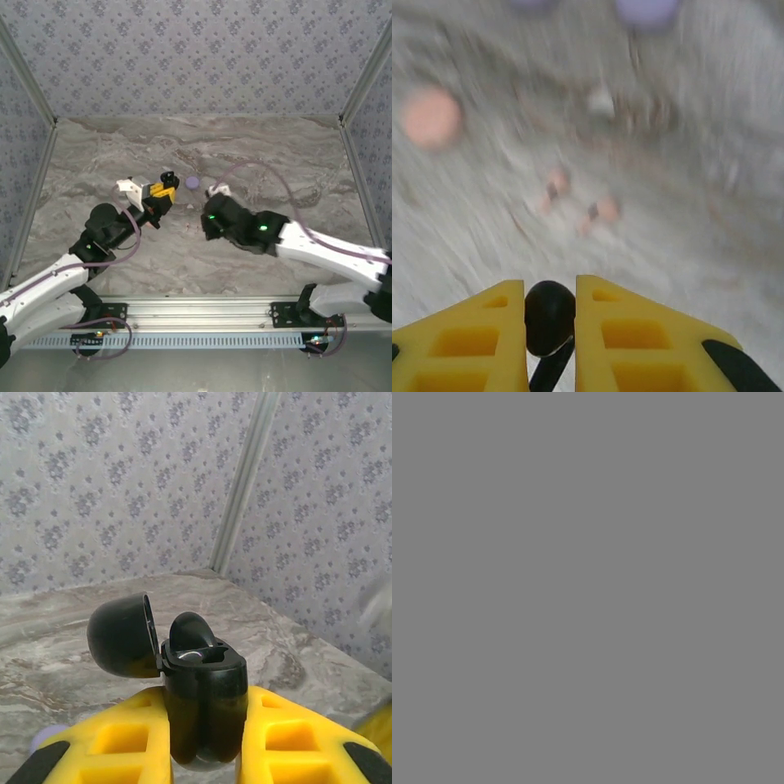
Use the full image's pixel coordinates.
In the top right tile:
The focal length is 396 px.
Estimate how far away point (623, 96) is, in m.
0.30
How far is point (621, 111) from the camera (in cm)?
29.5
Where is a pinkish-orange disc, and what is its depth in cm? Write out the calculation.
Location: (432, 117)
Edges: (408, 138), (455, 99)
Size in the image = √((455 − 408)² + (138 − 99)²) = 61 px
True size ≈ 4.8 cm
Distance from the camera = focal length × true size / size in the image = 396 × 4.8 / 61 = 31.2 cm
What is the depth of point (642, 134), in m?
0.29
